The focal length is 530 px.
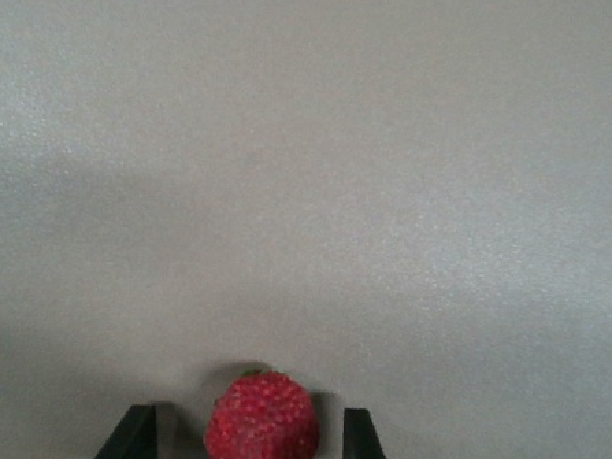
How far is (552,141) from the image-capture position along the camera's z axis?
0.167 m

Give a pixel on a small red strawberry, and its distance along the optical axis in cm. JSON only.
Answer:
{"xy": [263, 429], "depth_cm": 13.6}

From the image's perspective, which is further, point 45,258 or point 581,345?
point 581,345

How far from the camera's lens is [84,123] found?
149 millimetres

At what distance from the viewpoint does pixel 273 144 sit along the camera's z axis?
0.156m

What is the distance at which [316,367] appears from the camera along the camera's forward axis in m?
0.157

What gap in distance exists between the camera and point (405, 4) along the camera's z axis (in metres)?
0.162

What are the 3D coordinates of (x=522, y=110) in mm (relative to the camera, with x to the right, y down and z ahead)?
(66, -36, 166)

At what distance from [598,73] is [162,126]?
0.441 feet

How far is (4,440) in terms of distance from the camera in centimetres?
14.5

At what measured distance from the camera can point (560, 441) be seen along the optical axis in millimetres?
167

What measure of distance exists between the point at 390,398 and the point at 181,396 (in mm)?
63

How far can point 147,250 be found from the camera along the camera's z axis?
5.95 inches

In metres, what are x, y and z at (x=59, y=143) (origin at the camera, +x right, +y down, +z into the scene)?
(-0.070, -0.024, 0.148)

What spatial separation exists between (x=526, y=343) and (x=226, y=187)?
10.4 centimetres

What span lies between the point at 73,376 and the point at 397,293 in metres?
0.098
